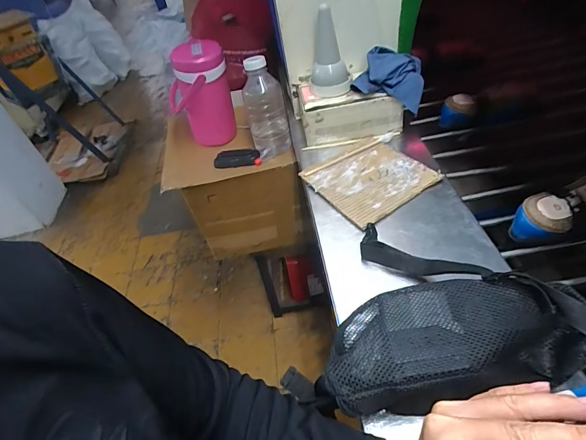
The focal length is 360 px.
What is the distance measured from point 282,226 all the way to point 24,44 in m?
1.81

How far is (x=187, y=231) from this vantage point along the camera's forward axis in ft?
5.86

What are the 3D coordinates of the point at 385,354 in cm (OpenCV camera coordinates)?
(8.8, 12.7, 34.3)

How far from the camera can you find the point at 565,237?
0.53 meters

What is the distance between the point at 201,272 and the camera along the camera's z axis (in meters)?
1.57

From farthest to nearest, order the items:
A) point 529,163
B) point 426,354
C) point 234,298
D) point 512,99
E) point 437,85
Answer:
point 234,298 → point 437,85 → point 512,99 → point 529,163 → point 426,354

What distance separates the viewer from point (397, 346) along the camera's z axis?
1.140 ft

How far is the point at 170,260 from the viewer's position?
1.65 metres

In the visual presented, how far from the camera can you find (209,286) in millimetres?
1526

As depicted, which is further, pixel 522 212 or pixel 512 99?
pixel 512 99

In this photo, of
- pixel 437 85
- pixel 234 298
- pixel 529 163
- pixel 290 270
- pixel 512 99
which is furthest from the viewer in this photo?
pixel 234 298

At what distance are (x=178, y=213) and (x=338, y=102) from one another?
1.39m

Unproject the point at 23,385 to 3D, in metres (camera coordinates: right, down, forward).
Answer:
(-0.122, 0.075, 0.165)

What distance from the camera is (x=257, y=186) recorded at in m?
0.88

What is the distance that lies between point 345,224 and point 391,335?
0.24m

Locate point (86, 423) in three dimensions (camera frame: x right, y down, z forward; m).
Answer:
(-0.101, 0.099, 0.178)

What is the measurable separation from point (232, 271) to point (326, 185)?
1.04 m

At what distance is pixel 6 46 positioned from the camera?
1.76 metres

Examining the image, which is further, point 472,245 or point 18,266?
point 472,245

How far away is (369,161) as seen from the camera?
66.4cm

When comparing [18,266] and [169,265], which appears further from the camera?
[169,265]

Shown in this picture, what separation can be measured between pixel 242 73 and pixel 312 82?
1.362 ft

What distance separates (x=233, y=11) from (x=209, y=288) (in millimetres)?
1035
